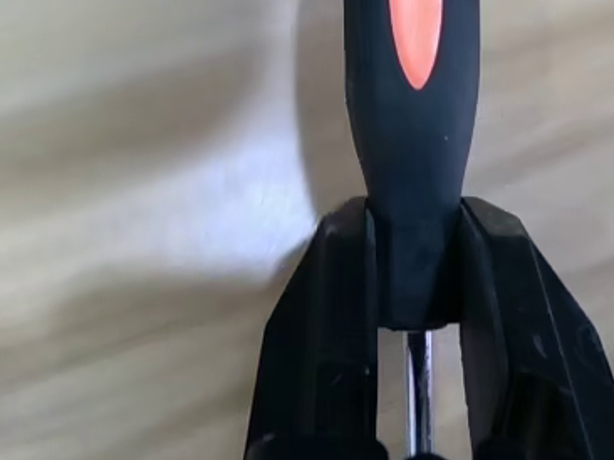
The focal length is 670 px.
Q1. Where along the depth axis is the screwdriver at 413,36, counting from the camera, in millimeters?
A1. 105 millimeters.

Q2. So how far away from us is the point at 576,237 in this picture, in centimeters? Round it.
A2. 16 centimeters.

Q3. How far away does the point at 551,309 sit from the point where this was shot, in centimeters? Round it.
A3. 9 centimeters.

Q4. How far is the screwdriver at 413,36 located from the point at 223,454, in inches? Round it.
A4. 4 inches.

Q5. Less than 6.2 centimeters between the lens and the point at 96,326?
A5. No.

